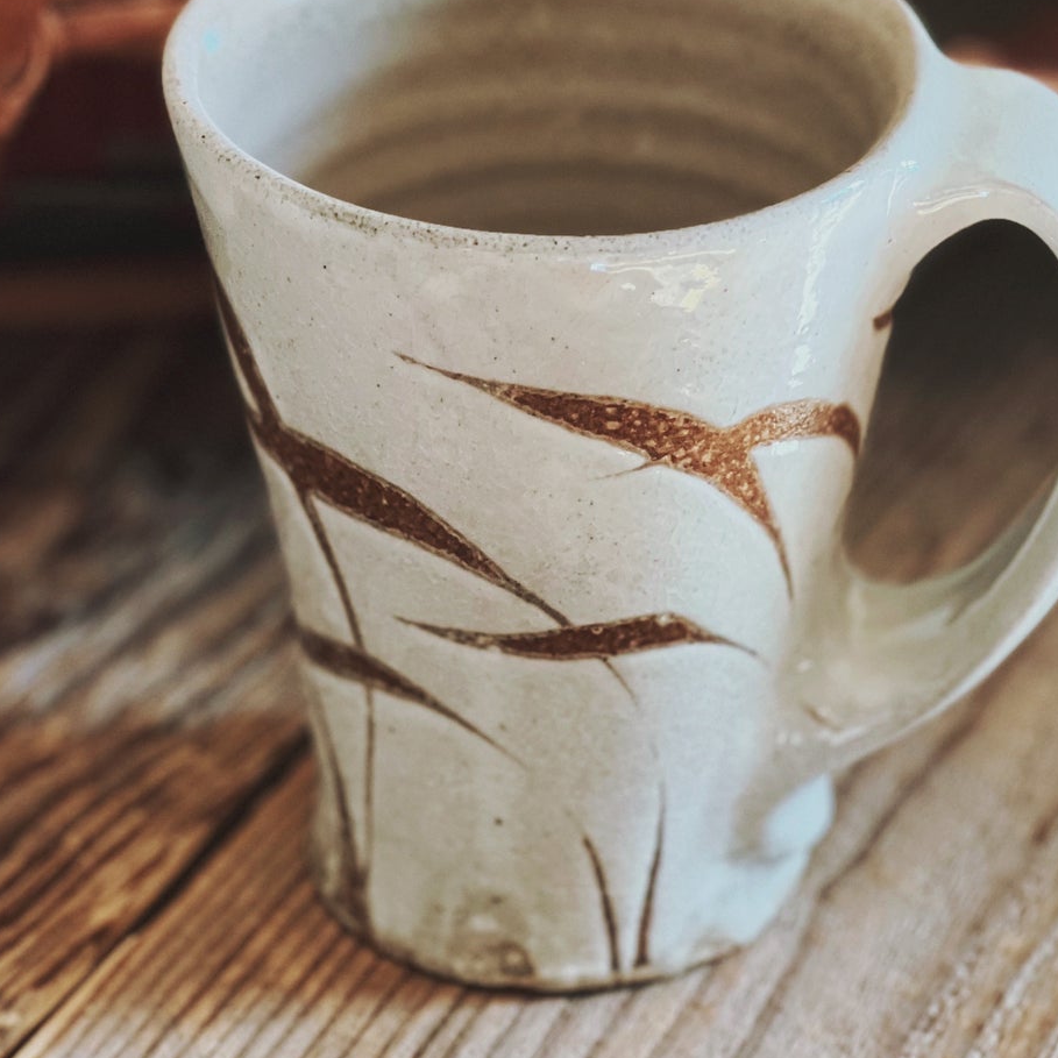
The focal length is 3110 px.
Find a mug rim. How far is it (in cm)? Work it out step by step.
Pixel: (525, 245)
Edges: (162, 63), (916, 83)
Span in pixels = sqrt((916 - 162)^2 + (83 - 63)^2) = 754 px
True span: about 8.7 cm
Depth = focal length * true span / span in pixels = 3110 * 8.7 / 754 = 35.9 cm
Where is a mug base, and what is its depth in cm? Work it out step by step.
Pixel: (517, 959)
Edges: (333, 920), (759, 937)
Span in pixels = sqrt((759 - 333)^2 + (937 - 920)^2) = 426 px
True span: about 5.3 cm
Depth = focal length * true span / span in pixels = 3110 * 5.3 / 426 = 38.7 cm
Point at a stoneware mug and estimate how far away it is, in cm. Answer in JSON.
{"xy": [613, 395], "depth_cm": 34.1}
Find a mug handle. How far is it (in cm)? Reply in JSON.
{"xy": [1055, 538], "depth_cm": 36.4}
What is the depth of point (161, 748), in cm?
42.6
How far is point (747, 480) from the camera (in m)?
0.354
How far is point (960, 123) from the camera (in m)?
0.356
